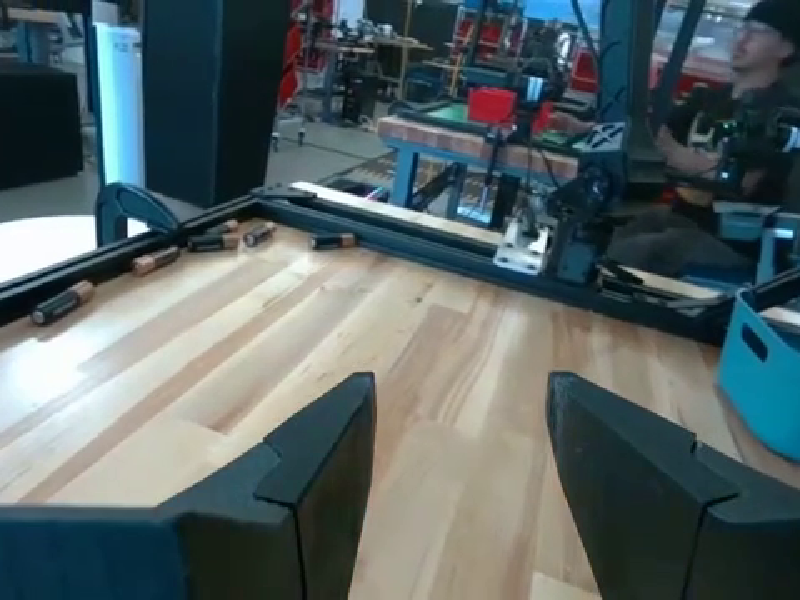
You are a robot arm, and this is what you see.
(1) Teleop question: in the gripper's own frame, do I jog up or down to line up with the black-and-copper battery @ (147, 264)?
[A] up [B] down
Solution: B
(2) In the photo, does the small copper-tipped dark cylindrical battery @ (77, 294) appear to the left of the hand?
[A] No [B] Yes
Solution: B
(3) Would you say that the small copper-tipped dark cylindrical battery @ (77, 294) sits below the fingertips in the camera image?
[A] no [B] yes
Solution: A
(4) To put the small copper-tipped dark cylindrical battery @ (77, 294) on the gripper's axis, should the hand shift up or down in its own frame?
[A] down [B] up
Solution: A
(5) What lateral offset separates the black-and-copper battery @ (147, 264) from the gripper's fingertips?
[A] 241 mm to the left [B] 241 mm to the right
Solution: A
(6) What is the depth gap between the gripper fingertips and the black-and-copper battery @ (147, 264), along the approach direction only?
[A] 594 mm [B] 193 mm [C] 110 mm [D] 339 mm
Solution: D
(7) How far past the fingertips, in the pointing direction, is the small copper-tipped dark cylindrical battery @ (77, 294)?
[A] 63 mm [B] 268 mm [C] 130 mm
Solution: B
